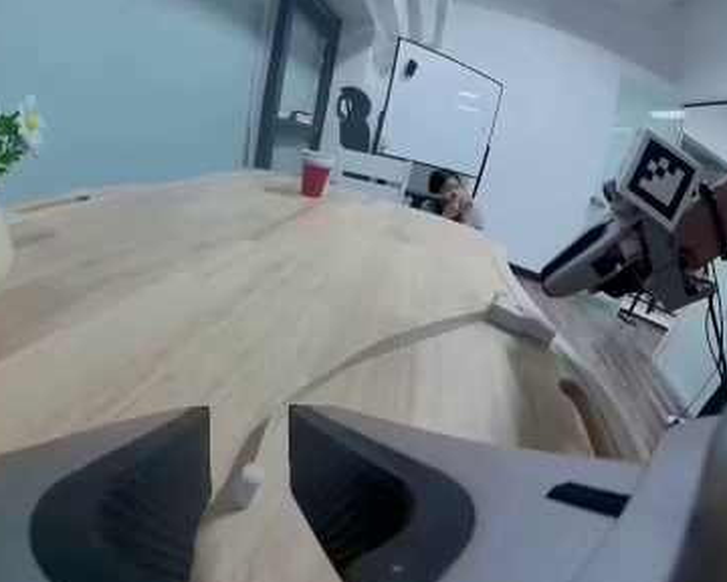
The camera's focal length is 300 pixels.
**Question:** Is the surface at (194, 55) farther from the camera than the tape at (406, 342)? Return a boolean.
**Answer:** True

